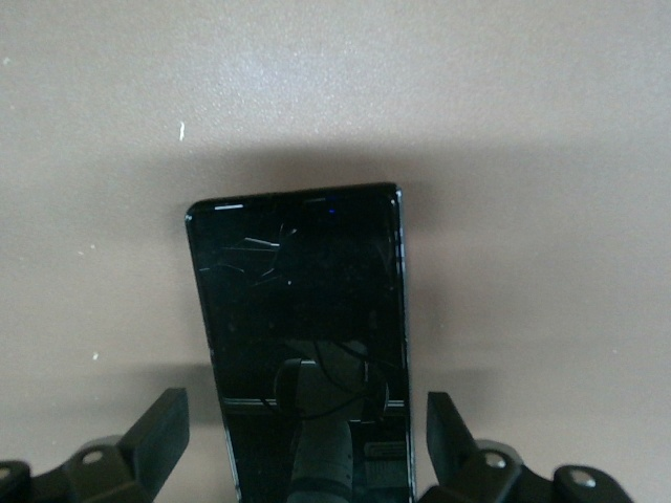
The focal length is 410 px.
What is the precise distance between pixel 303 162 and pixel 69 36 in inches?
3.23

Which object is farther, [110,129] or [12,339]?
[12,339]

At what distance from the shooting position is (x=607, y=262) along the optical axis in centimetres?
14.6

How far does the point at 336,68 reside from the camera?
12.8 cm

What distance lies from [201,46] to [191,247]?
0.209 feet

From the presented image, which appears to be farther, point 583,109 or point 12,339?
point 12,339

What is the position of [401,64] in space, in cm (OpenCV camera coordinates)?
(2.0, -6.0, 12.8)

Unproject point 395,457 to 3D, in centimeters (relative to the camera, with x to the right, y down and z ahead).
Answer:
(2.1, 7.6, 15.0)

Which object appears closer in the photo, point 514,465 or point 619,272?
point 514,465

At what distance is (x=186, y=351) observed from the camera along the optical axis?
15.5 cm

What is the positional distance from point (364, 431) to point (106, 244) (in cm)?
11.4

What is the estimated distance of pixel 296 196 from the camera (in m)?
0.128

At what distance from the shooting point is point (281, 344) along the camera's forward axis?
139 millimetres

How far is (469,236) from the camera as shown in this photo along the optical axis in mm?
143

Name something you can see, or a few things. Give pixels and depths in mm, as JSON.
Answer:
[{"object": "phone", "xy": [299, 315], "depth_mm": 136}]

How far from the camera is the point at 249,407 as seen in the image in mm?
146

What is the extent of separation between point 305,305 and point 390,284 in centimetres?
2.9

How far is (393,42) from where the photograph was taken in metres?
0.126
